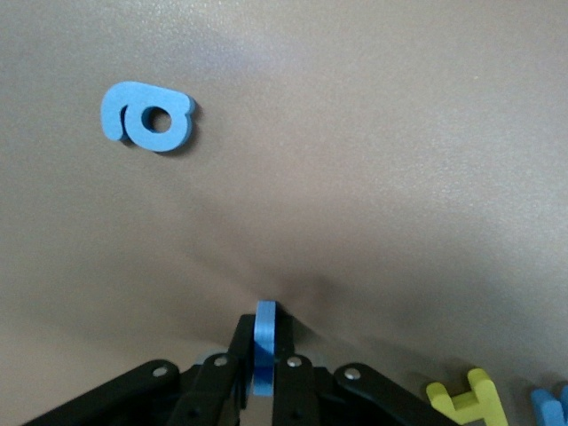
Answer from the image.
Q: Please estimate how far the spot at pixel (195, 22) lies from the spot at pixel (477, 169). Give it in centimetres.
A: 12.4
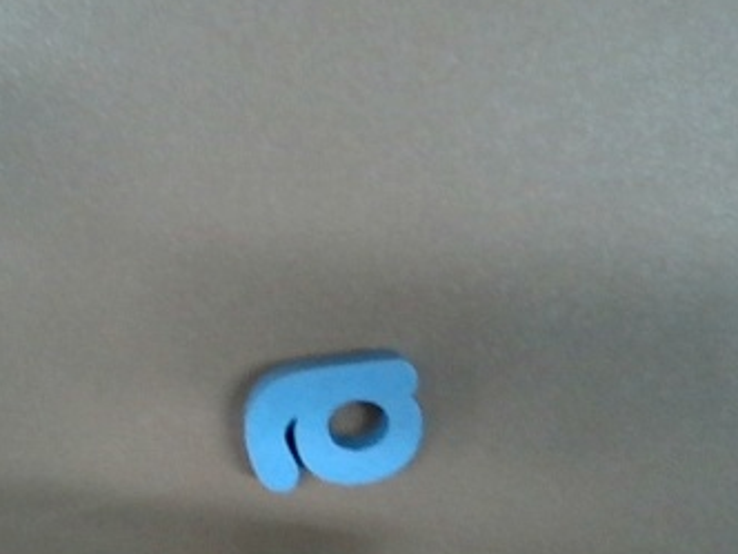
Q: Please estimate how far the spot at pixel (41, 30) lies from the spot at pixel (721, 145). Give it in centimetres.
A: 12.6
